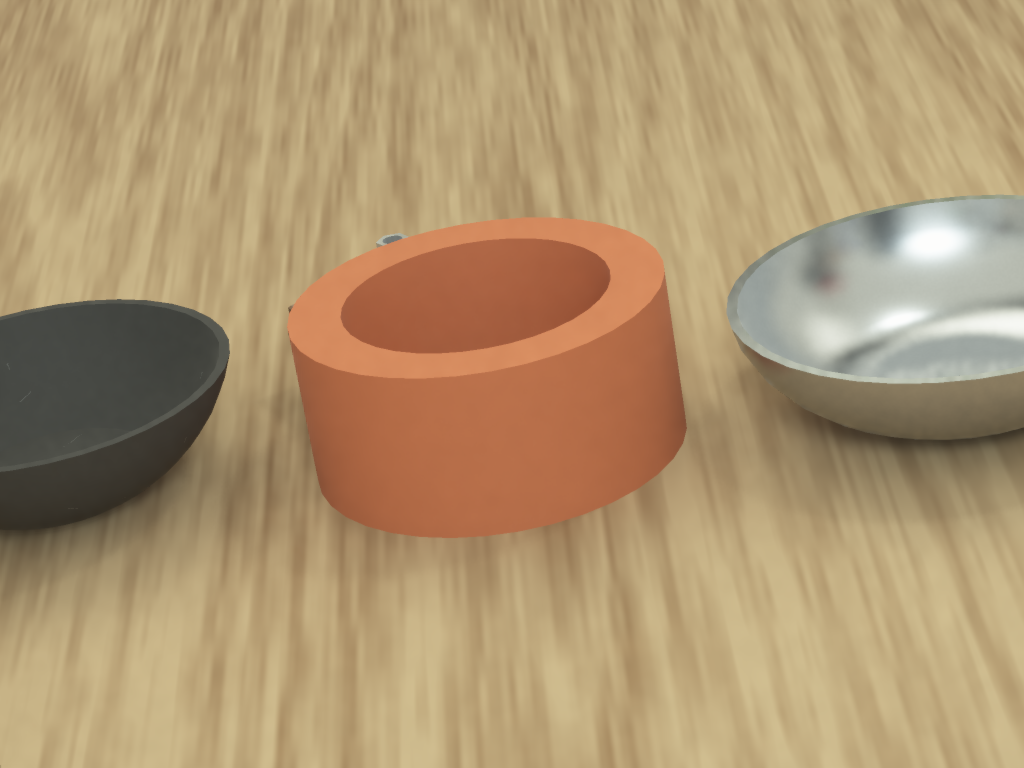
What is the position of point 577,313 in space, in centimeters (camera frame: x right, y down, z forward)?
(1.9, -2.0, 87.7)

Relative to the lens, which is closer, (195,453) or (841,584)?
(841,584)

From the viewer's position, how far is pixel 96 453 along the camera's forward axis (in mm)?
824

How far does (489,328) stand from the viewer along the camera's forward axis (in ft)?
2.920

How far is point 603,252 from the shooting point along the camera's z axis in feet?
2.811

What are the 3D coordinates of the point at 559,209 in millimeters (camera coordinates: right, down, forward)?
(16, -59, 1021)

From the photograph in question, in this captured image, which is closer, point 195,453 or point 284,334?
point 195,453

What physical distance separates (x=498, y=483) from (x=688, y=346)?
0.386ft

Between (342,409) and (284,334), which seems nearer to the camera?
(342,409)

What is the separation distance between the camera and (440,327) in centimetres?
88.7

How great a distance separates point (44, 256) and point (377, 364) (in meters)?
0.277

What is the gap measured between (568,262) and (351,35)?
37.8cm

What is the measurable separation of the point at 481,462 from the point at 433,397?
22 mm

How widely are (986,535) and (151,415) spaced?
26.2cm

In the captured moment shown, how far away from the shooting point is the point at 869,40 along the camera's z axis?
3.690ft

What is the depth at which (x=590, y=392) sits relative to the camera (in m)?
0.808

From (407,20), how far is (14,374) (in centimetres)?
36.2

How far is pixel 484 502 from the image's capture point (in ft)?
2.665

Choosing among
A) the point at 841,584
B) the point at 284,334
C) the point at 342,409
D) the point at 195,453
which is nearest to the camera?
the point at 841,584

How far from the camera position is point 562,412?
806 millimetres

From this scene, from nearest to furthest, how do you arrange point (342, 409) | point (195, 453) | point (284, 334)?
point (342, 409), point (195, 453), point (284, 334)

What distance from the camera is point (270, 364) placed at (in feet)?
3.088

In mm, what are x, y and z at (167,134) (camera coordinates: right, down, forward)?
(-130, -94, 1150)
